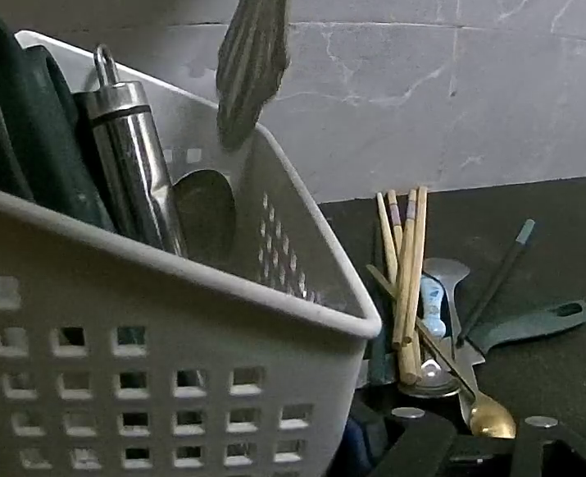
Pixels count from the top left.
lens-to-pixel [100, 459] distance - 10.1 centimeters
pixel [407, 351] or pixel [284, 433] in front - pixel [284, 433]
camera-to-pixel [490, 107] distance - 50.9 centimeters
